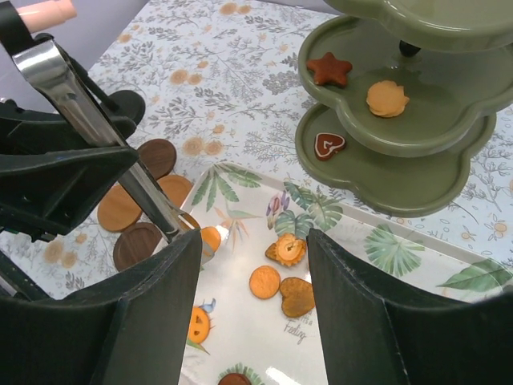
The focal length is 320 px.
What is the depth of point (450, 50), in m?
0.220
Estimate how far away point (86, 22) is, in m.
0.715
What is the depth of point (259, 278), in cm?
42.3
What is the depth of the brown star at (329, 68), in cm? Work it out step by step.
Real size ≈ 4.9 cm
Edges: (307, 67), (350, 70)
Apparent size = sqrt((350 - 307)^2 + (70 - 67)^2) = 43 px
Depth = focal length * real size / apparent size = 320 * 4.9 / 43 = 36.5 cm
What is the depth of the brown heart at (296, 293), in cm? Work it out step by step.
Real size ≈ 4.7 cm
Edges: (295, 278), (299, 316)
Apparent size = sqrt((299 - 295)^2 + (316 - 278)^2) = 38 px
Depth = focal length * real size / apparent size = 320 * 4.7 / 38 = 39.6 cm
